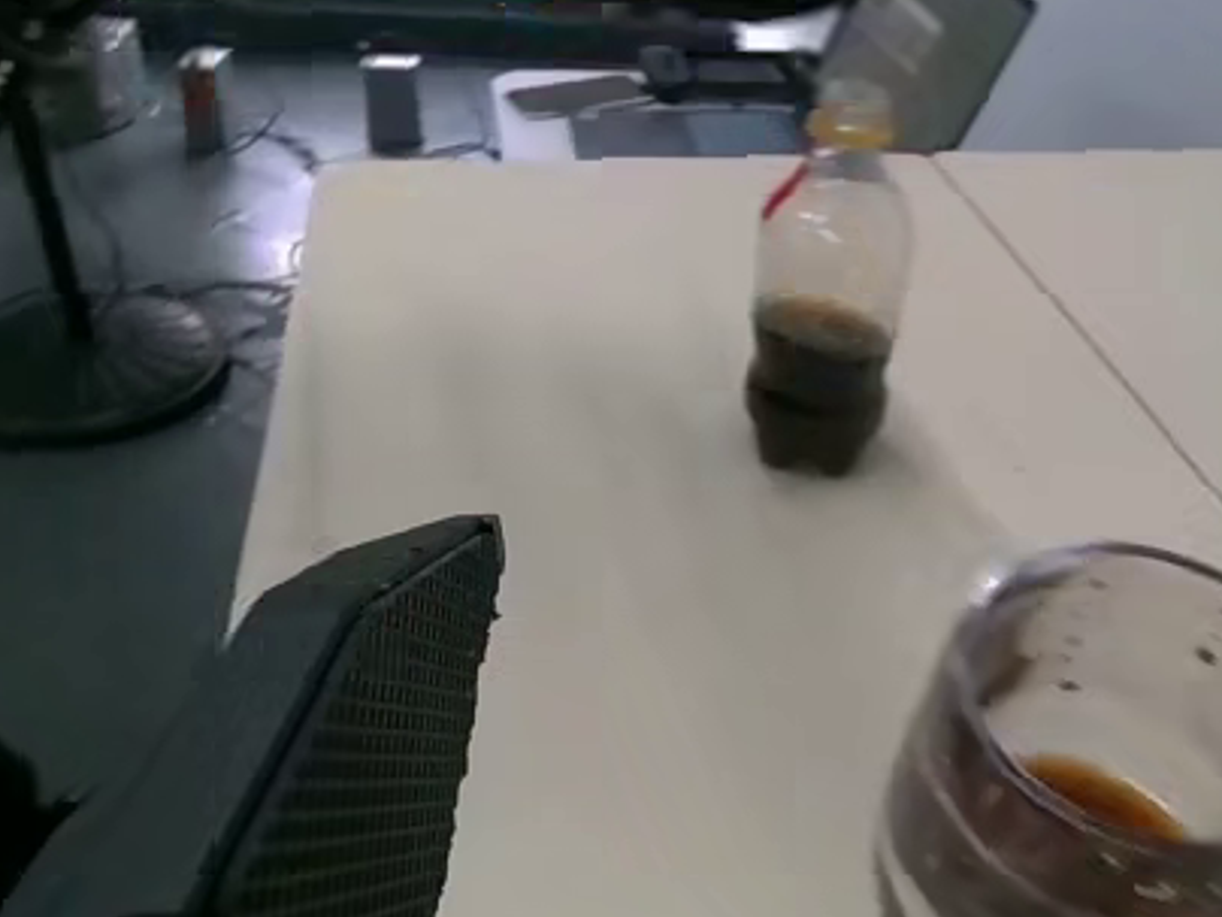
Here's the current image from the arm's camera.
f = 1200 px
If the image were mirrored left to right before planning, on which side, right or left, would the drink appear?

left

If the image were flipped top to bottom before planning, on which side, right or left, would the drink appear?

right

